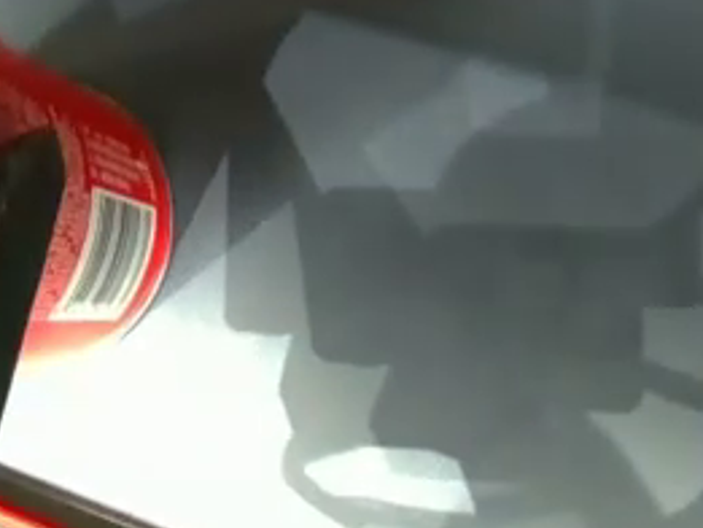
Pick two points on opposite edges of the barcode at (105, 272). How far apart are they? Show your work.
Real size ~ 2.5 cm
Opposite edges: (90, 318), (129, 201)
Apparent size = sqrt((129 - 90)**2 + (318 - 201)**2) = 123 px
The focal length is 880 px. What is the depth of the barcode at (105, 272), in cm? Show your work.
Depth = focal length * real size / apparent size = 880 * 2.5 / 123 = 17.9 cm
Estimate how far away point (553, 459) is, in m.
0.19
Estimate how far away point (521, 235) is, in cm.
20.0
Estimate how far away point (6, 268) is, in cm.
10.1
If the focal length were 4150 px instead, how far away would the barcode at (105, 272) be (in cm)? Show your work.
Depth = focal length * real size / apparent size = 4150 * 2.5 / 123 = 84.3 cm
